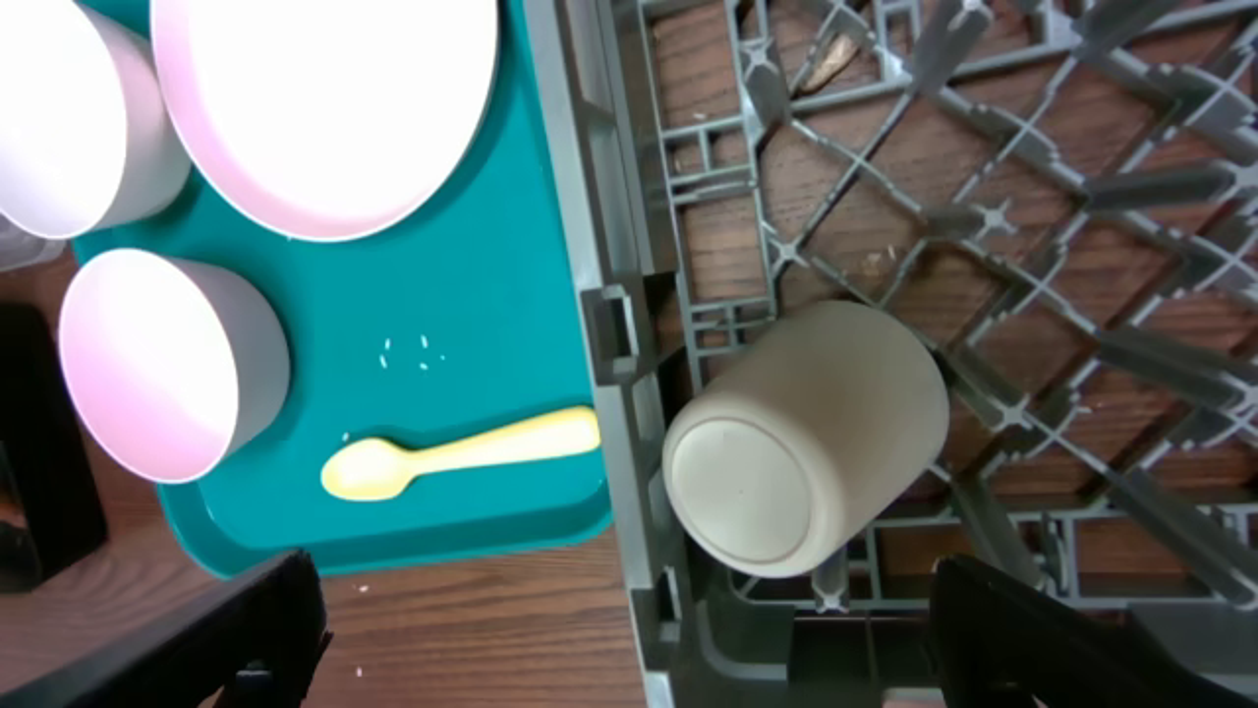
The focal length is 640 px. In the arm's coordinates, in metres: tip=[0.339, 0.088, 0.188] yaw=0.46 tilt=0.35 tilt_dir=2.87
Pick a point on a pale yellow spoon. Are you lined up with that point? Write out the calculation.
Pale yellow spoon: at (374, 469)
Spot straight below the gripper: (706, 419)
Error right in the picture ≈ -0.185 m
Error up in the picture ≈ -0.072 m
Picture right, in the arm's axes = (cos(yaw), sin(yaw)) = (cos(0.46), sin(0.46)) = (0.896, 0.444)
Picture up, in the arm's axes = (-sin(yaw), cos(yaw)) = (-0.444, 0.896)
Move = error right × picture right + error up × picture up = -0.185 × (0.896, 0.444) + (-0.072) × (-0.444, 0.896) = (-0.134, -0.147) m
Target = tip + move = (0.339, 0.088) + (-0.134, -0.147) = (0.205, -0.059) m
Length of the move = √((-0.134)² + (-0.147)²) = 0.199 m
Lined up (within 0.02 m)? 0.199 ≥ 0.02, so no
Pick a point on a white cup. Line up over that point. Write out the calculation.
White cup: at (810, 433)
Spot straight below the gripper: (706, 419)
Error right in the picture ≈ 0.028 m
Error up in the picture ≈ 0.001 m
Picture right, in the arm's axes = (cos(yaw), sin(yaw)) = (cos(0.46), sin(0.46)) = (0.896, 0.444)
Picture up, in the arm's axes = (-sin(yaw), cos(yaw)) = (-0.444, 0.896)
Move = error right × picture right + error up × picture up = 0.028 × (0.896, 0.444) + 0.001 × (-0.444, 0.896) = (0.025, 0.013) m
Target = tip + move = (0.339, 0.088) + (0.025, 0.013) = (0.364, 0.101) m
Length of the move = √(0.025² + 0.013²) = 0.028 m
Lined up already (within 0.02 m)? 0.028 ≥ 0.02, so no
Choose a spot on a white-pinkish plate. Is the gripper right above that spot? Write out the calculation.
White-pinkish plate: at (325, 91)
Spot straight below the gripper: (706, 419)
Error right in the picture ≈ -0.206 m
Error up in the picture ≈ 0.116 m
Picture right, in the arm's axes = (cos(yaw), sin(yaw)) = (cos(0.46), sin(0.46)) = (0.896, 0.444)
Picture up, in the arm's axes = (-sin(yaw), cos(yaw)) = (-0.444, 0.896)
Move = error right × picture right + error up × picture up = -0.206 × (0.896, 0.444) + 0.116 × (-0.444, 0.896) = (-0.236, 0.012) m
Target = tip + move = (0.339, 0.088) + (-0.236, 0.012) = (0.103, 0.100) m
Length of the move = √((-0.236)² + 0.012²) = 0.236 m
Lined up (within 0.02 m)? 0.236 ≥ 0.02, so no
